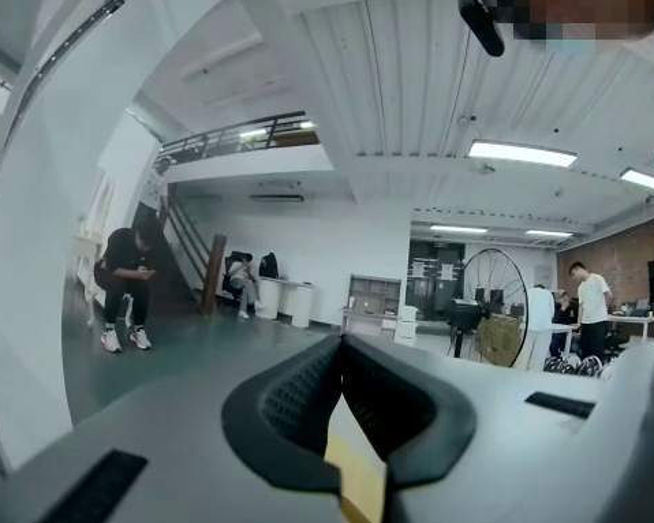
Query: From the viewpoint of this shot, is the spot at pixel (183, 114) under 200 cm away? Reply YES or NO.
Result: NO.
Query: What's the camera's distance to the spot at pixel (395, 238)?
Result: 384.2 cm.
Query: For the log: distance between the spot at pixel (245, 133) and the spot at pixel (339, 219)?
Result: 288.2 cm.
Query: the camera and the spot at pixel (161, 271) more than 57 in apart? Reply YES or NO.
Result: YES.
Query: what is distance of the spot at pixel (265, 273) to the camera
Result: 398.7 cm.
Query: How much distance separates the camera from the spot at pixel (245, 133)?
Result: 392.5 cm.
